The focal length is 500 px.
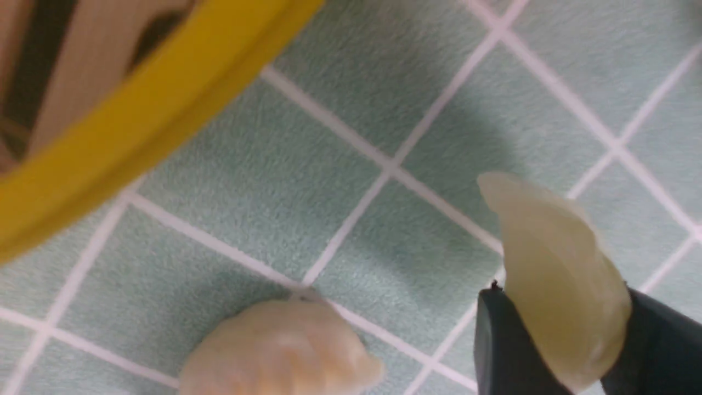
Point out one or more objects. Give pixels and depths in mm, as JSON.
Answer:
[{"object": "steamer", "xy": [137, 117], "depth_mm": 55}]

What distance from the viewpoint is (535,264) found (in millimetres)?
108

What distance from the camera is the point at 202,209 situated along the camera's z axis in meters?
0.126

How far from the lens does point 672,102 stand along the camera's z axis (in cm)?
14.8

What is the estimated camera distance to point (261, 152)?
4.92 inches

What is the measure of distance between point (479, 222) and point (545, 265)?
4.2 cm

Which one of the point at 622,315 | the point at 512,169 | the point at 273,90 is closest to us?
the point at 622,315

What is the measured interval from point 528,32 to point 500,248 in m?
0.062

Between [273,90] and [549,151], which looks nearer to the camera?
[273,90]

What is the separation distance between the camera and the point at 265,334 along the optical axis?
125mm

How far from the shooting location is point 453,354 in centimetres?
16.0

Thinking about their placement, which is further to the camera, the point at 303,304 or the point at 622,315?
the point at 303,304

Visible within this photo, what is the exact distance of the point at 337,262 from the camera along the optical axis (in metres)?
0.140

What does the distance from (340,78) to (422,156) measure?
1.21 inches

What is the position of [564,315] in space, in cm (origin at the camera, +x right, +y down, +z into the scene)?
(4.1, 2.2, 10.2)

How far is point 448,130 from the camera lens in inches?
5.29

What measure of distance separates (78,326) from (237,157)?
6.1 cm

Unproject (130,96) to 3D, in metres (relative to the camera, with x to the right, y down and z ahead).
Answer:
(-0.025, -0.012, 0.054)
